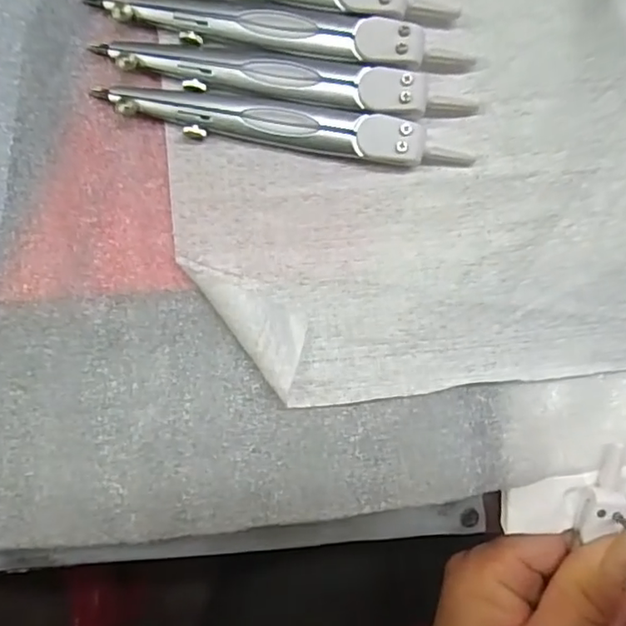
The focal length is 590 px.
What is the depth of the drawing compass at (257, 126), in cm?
20.1
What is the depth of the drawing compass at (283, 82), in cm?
20.0
